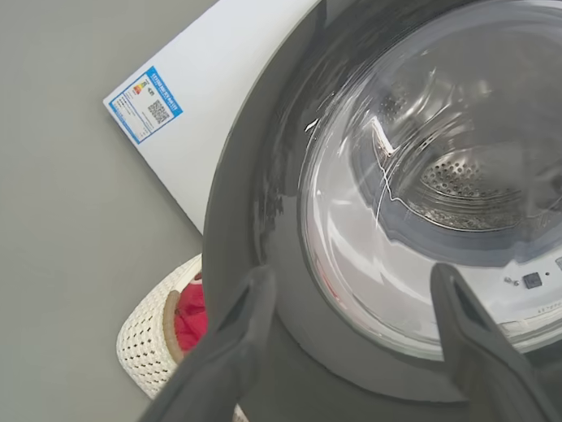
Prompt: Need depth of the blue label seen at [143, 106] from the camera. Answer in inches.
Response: 23.3 inches.

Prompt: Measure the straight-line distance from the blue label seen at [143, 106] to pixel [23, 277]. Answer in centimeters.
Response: 26.6 centimeters.

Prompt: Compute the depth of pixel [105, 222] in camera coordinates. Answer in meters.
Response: 0.562 meters.

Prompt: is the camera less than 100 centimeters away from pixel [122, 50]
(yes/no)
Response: Yes.

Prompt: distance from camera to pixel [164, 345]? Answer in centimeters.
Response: 52.0 centimeters.

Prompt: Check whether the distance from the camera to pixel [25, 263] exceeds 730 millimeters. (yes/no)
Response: No.

